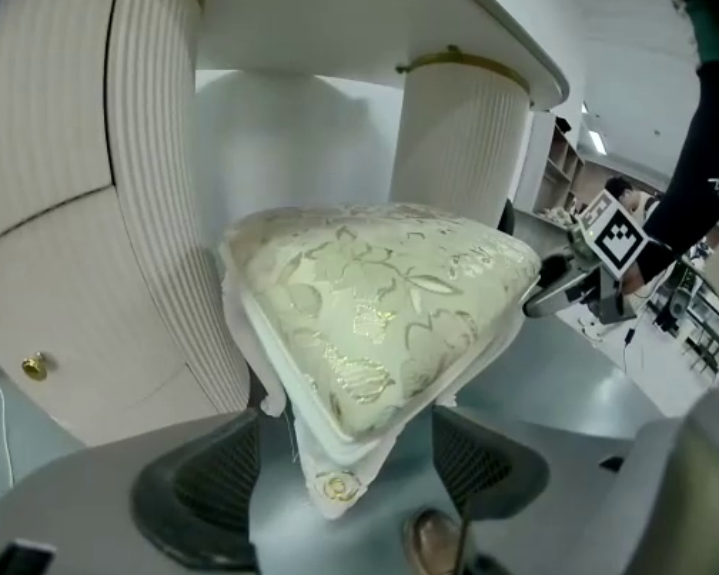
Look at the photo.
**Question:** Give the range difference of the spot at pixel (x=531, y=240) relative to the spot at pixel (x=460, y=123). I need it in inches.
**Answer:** Something like 29.2 in.

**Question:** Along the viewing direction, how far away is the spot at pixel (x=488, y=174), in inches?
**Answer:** It's roughly 15.3 in from the lens.

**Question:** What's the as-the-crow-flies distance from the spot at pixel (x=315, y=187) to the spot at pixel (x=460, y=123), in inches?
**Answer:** My estimate is 18.2 in.

